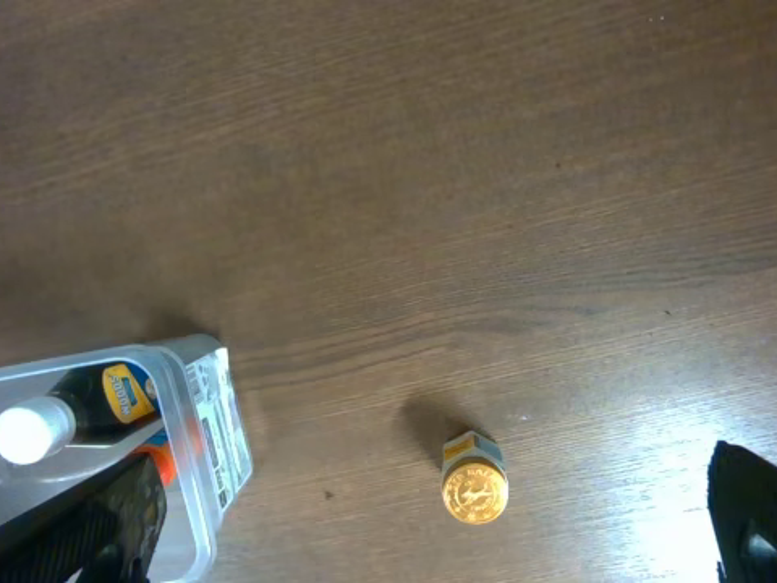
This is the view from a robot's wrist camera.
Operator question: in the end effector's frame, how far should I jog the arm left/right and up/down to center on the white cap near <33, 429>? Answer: 18.8 centimeters to the left and 9.7 centimeters down.
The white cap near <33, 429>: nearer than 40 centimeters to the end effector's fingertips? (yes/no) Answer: Yes.
